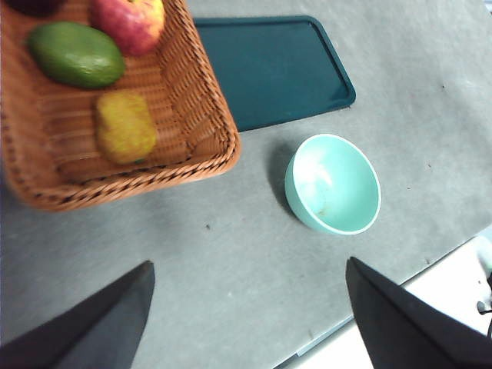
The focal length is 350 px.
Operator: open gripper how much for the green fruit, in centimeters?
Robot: 5.6cm
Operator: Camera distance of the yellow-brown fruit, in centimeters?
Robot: 31.0cm
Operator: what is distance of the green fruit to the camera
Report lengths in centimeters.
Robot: 31.0cm
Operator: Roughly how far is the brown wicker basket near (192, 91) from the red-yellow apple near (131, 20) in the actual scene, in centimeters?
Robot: 8.6cm
